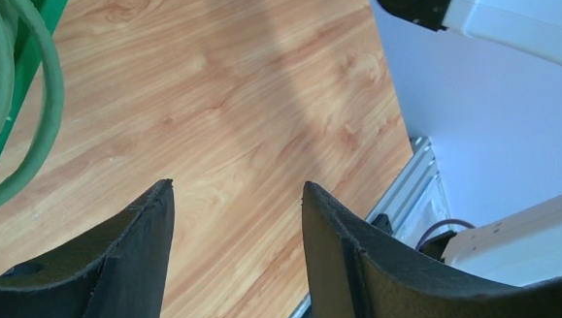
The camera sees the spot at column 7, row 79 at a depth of 19.3 cm.
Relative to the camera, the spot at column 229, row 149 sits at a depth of 41.8 cm.
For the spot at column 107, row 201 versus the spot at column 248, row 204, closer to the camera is the spot at column 107, row 201.
